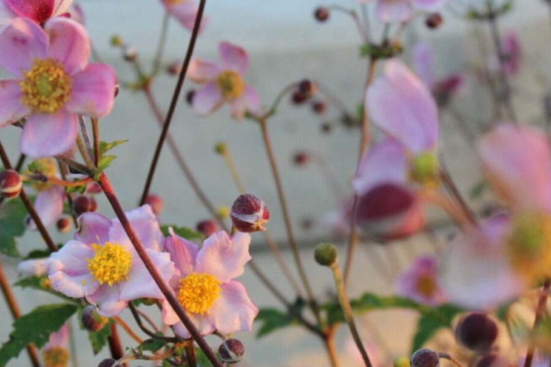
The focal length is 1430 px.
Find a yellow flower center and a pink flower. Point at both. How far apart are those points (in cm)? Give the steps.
Yellow flower center: pixel (537, 247), depth ≈ 40.0 cm
Pink flower: pixel (537, 213), depth ≈ 40.3 cm
Difference across the image ≈ 1.0 cm
Depth difference = 40.3 - 40.0 = 0.3 cm
Total distance = sqrt(difference across the image^2 + depth difference^2) = sqrt(1.0^2 + 0.3^2) = 1.0 cm
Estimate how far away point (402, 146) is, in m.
0.445
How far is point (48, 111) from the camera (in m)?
0.548
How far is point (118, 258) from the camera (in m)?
0.585
